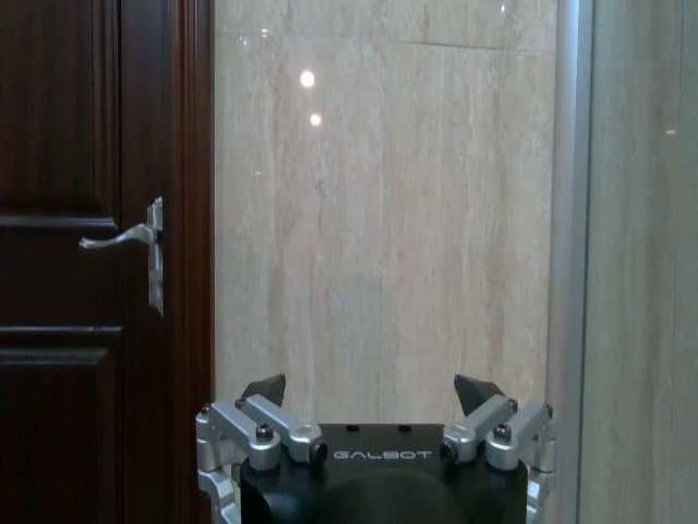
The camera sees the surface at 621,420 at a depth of 56.6 cm.
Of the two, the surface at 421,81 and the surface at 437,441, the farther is the surface at 421,81.
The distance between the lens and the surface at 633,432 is 56.8 cm.
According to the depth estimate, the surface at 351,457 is 12.7 cm from the camera.
